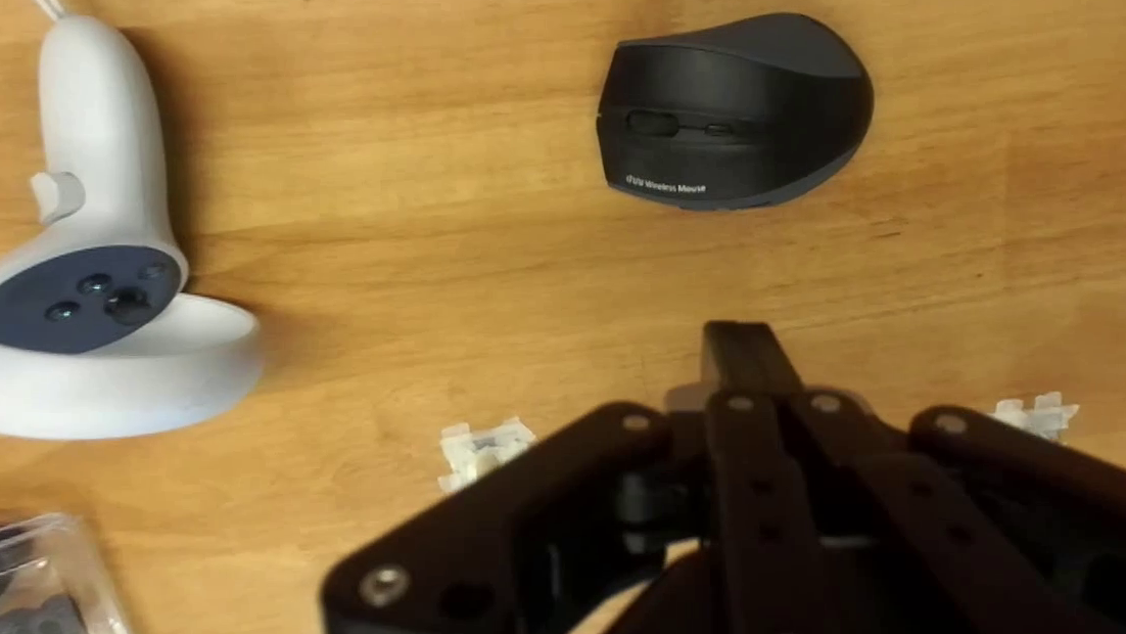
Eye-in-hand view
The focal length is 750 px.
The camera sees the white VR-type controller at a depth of 27.0cm.
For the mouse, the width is 6.4cm.
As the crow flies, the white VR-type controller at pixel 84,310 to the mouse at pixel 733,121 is 24.0cm.
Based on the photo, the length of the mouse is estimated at 10.0cm.
